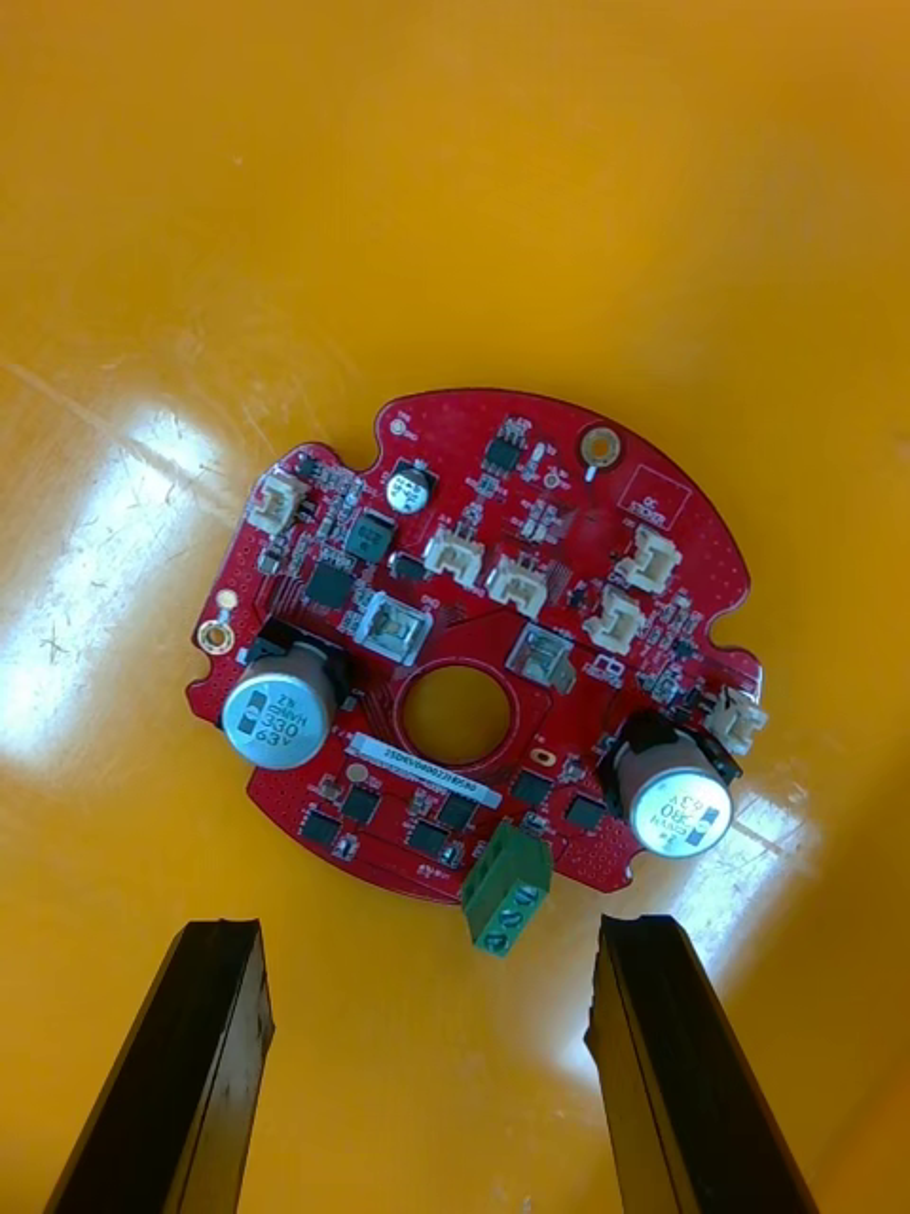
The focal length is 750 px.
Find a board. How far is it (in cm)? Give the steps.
Pixel: (465, 653)
Edges: (245, 515), (733, 790)
Size in the image = √((733 - 245)² + (790 - 515)²) = 560 px
Actual size ≈ 8.4 cm
Depth = focal length · actual size / size in the image = 750 · 8.4 / 560 = 11.2 cm
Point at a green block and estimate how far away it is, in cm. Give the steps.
Pixel: (505, 901)
Edges: (470, 939), (540, 835)
Size in the image = √((540 - 470)² + (939 - 835)²) = 125 px
Actual size ≈ 2.1 cm
Depth = focal length · actual size / size in the image = 750 · 2.1 / 125 = 12.6 cm
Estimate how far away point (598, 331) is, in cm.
12.6
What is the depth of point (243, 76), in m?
0.118
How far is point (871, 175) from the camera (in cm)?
12.5
